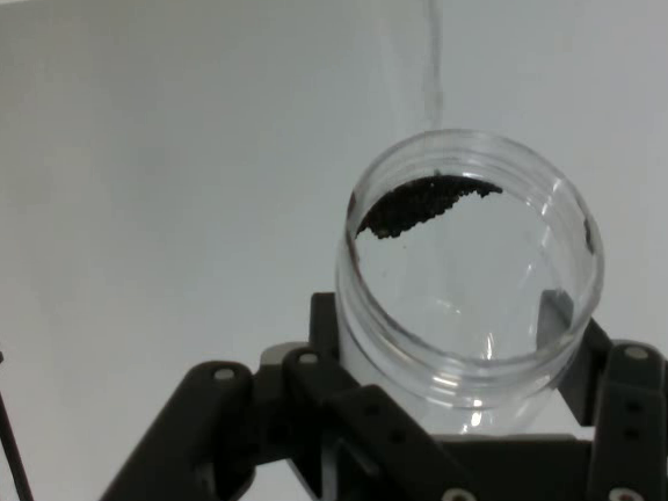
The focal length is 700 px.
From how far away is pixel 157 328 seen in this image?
3.618 feet

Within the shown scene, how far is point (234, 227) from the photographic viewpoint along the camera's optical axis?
1.105 meters

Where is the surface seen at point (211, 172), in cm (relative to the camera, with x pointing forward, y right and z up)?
(108.8, -19.0, 12.2)

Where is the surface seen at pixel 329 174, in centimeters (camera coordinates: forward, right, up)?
(111.5, -0.6, 12.2)

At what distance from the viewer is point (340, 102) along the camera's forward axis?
1.096 meters

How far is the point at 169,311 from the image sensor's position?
1103 mm

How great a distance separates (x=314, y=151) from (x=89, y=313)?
0.430 metres

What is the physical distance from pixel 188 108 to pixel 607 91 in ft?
2.043

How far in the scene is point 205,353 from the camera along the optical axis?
3.685 feet

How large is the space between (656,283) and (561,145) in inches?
10.00

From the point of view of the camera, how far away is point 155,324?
110.2 cm

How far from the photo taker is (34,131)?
3.455 feet

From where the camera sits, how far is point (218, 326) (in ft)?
3.670

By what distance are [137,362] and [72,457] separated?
0.177 m

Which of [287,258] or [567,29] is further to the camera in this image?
[287,258]

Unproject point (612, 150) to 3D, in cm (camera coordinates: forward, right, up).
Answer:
(103.8, 41.0, 14.8)

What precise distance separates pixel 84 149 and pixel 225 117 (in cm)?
21.7

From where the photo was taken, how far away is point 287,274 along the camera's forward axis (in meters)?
1.128

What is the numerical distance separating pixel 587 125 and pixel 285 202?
1.533 ft
